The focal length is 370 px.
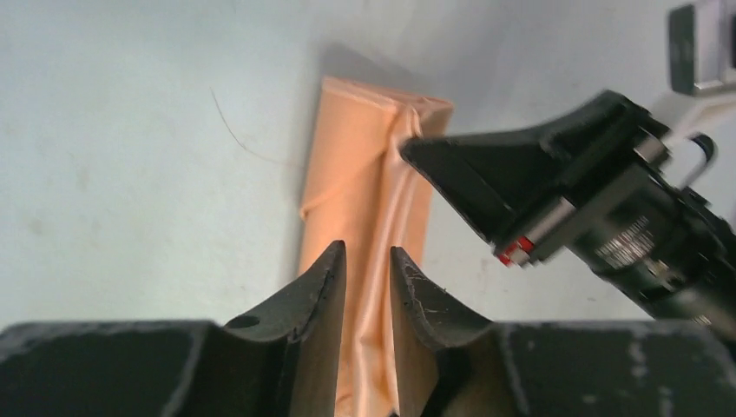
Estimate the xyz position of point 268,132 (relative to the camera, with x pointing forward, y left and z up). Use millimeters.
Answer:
(223, 60, 46)

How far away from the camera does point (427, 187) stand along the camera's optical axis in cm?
26.8

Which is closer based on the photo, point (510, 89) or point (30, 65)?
point (30, 65)

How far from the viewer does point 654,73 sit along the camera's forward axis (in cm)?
40.6

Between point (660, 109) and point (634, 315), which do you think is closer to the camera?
point (660, 109)

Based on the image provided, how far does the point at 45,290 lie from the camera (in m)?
0.191

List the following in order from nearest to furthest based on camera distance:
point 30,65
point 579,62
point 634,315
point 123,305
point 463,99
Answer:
point 30,65 < point 123,305 < point 463,99 < point 579,62 < point 634,315

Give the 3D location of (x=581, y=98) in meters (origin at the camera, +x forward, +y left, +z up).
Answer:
(0.357, -0.204, 0.107)

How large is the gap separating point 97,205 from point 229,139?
0.075 meters

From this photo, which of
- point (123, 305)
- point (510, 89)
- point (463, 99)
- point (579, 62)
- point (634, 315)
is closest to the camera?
point (123, 305)

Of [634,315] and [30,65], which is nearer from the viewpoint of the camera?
[30,65]

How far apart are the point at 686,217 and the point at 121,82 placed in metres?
0.290

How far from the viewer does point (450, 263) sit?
0.335 meters

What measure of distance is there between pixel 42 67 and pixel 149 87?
0.041m

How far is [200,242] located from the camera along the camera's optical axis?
0.729ft

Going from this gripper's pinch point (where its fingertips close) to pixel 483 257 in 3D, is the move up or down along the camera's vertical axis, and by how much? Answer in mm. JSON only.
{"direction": "down", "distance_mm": 27}

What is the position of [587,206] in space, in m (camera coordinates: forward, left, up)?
(0.181, -0.106, 0.002)

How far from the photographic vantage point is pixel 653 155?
0.543 ft

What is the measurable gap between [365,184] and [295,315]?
0.566 ft

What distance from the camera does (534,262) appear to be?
20.1 centimetres

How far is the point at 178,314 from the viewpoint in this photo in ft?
0.748

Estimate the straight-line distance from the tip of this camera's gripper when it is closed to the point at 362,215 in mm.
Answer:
104

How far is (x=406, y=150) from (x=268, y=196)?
91mm

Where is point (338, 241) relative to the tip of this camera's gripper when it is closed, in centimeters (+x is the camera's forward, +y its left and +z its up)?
(1.2, 1.2, 0.4)

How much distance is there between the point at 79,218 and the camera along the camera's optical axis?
18.9 centimetres

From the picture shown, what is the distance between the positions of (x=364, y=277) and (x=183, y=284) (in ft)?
0.383

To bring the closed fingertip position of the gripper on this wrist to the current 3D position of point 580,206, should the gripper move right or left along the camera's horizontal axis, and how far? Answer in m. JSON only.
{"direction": "right", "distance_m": 0.106}
